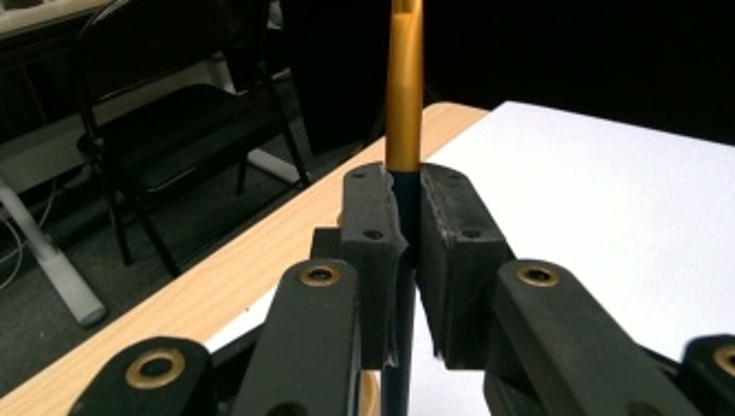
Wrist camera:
Could you tell me how far apart the brush at (406,62) and point (562,183) really are?
a. 38 cm
b. 9 cm
c. 18 cm
a

Could you tell me how far apart point (593,311) and point (38,245) really are?
a. 804 cm
b. 167 cm
c. 366 cm
b

Could you tell me how far apart point (67,245) and point (23,331) really are?
a. 36 cm
b. 54 cm
a

Could you tell me how far apart point (234,3) and point (639,135) really are?
a. 159 cm
b. 85 cm
b

How far back from the lens is the brush at (406,62)?
a. 5 cm
b. 10 cm
c. 20 cm
b

Looking at this photo, what's the depth of point (562,183)?
a. 63 cm
b. 44 cm
b

closer one? point (234,3) / point (38,245)
a. point (234,3)
b. point (38,245)
a

